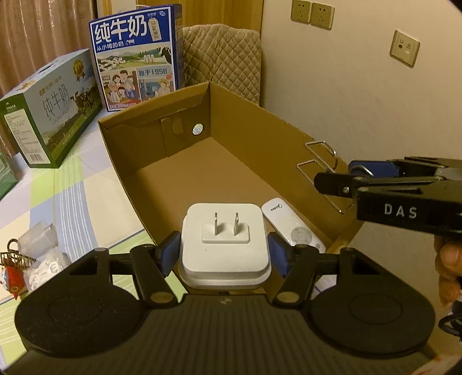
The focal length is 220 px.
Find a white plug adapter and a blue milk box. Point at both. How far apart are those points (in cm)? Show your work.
White plug adapter: pixel (223, 251), depth ≈ 11.9 cm
Blue milk box: pixel (137, 46), depth ≈ 39.6 cm
Offset across the image ≈ 41.4 cm
Depth offset = 39.6 − 11.9 = 27.7 cm
Straight-line distance = √(offset across the image² + depth offset²) = √(41.4² + 27.7²) = 49.8 cm
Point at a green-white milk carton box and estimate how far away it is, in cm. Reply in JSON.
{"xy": [48, 110], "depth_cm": 31.7}
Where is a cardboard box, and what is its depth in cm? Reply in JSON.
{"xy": [246, 154], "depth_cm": 37.6}
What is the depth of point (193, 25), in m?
0.529
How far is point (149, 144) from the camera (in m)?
0.355
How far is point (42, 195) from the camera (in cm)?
32.4
